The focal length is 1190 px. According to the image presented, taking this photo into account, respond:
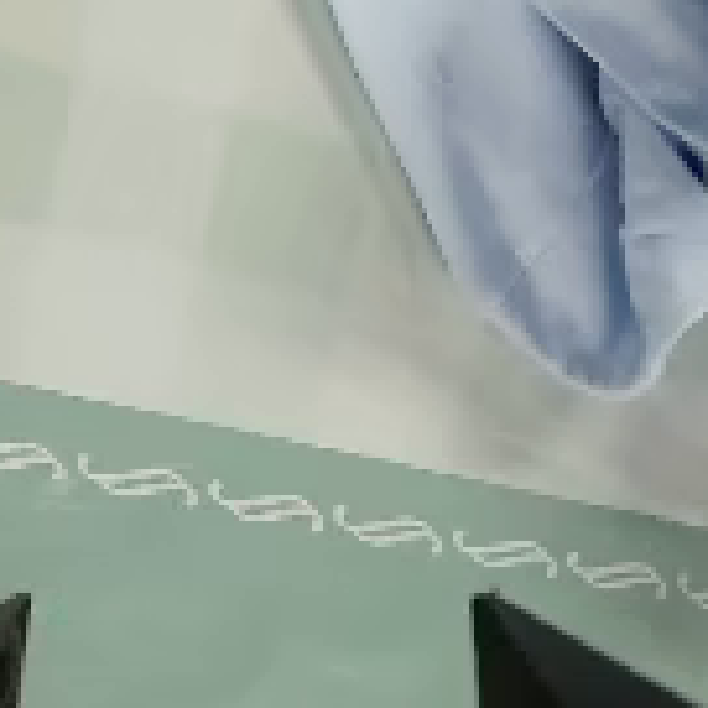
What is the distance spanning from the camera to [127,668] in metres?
0.327

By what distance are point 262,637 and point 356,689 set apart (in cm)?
3.3

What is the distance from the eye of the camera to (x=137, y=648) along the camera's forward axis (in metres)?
0.327

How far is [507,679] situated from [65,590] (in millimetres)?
175

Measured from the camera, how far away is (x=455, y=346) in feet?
1.118

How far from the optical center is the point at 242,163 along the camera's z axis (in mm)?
318

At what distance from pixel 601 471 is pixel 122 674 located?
0.151m

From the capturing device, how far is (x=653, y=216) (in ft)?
1.060

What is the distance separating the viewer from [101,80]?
0.306m

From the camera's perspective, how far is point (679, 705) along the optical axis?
153 mm

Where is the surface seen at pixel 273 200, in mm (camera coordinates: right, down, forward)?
(-22, -41, 322)

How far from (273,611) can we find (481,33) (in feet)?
0.551

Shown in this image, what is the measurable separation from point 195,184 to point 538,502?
0.446 ft

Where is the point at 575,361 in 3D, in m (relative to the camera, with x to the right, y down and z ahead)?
(0.061, 0.002, 0.337)

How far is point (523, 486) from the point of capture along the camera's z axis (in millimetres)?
352

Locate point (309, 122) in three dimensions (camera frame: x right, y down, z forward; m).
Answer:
(-0.012, -0.062, 0.322)

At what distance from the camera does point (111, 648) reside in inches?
12.78

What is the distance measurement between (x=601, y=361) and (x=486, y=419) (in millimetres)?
35
